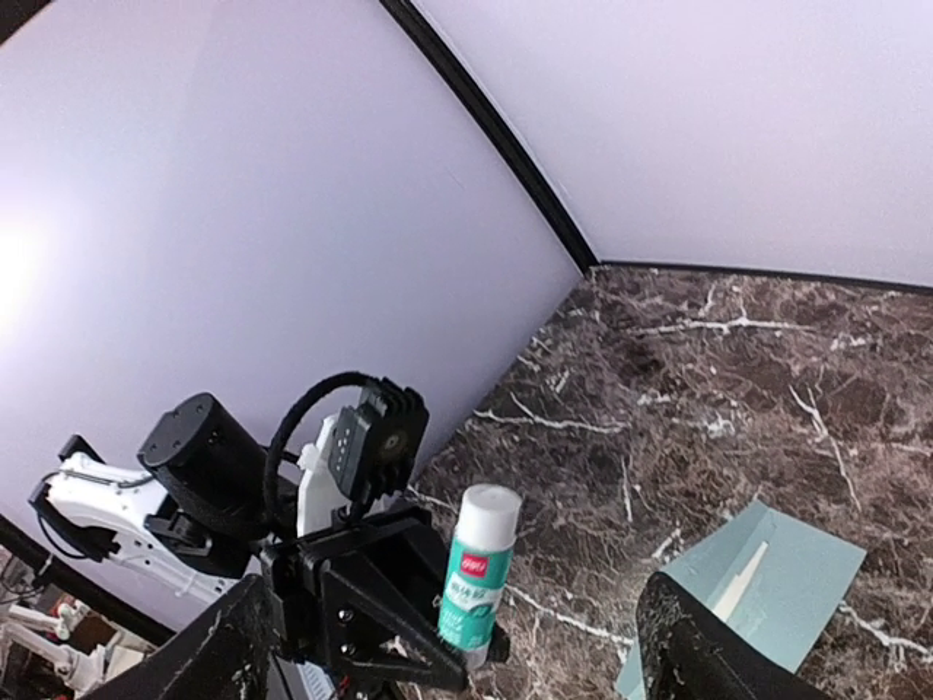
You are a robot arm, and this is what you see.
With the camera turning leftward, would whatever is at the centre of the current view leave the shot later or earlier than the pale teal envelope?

Later.

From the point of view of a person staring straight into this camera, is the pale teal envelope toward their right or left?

Left.

